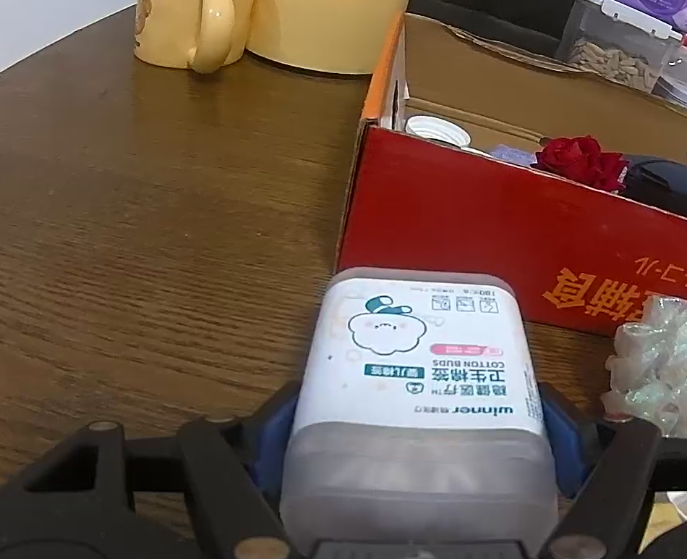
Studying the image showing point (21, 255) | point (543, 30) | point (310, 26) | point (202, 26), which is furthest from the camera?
point (543, 30)

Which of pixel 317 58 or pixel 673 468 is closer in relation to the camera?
pixel 673 468

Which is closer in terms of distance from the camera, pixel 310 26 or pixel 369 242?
pixel 369 242

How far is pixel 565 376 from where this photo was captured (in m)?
0.202

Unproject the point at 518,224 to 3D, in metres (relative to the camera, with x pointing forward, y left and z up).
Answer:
(0.191, -0.064, 0.020)

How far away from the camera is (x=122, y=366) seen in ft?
0.562

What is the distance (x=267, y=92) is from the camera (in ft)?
1.216

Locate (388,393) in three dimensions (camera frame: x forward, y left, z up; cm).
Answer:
(11.5, -0.9, -2.5)

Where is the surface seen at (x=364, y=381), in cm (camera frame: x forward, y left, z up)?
(11.8, -0.4, -2.2)

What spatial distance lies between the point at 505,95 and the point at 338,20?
144mm

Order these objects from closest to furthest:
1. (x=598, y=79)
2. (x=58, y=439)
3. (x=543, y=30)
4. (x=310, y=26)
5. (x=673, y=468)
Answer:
(x=673, y=468)
(x=58, y=439)
(x=598, y=79)
(x=310, y=26)
(x=543, y=30)

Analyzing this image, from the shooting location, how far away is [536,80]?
0.367 metres

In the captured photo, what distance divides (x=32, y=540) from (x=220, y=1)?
34.8 cm

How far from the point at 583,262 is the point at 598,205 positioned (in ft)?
0.090

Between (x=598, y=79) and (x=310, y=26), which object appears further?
(x=310, y=26)

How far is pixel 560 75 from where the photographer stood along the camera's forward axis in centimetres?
36.1

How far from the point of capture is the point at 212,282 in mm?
211

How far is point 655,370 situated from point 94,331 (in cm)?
19.6

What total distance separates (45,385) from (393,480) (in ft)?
0.405

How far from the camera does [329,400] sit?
11.4 cm

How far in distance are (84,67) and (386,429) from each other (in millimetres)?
378

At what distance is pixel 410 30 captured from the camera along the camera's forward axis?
35.6 cm

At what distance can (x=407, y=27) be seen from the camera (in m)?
0.355
